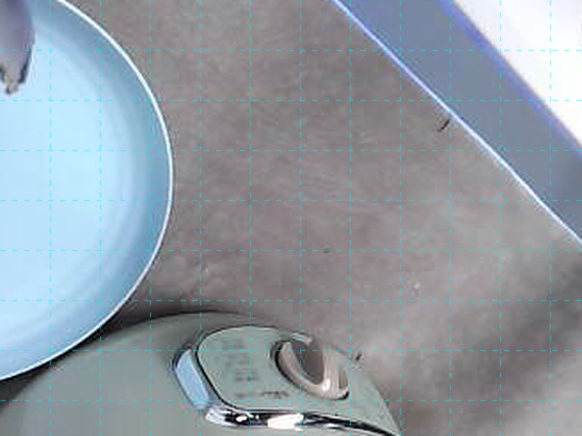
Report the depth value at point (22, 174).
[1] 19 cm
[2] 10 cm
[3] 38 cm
[3]
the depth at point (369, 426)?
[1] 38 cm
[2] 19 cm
[1]
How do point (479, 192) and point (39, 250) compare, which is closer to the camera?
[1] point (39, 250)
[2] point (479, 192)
[1]
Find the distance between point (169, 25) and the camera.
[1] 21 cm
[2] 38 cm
[2]
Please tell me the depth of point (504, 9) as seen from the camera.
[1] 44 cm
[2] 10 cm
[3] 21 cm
[1]
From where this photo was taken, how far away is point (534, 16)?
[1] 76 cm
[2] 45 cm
[2]
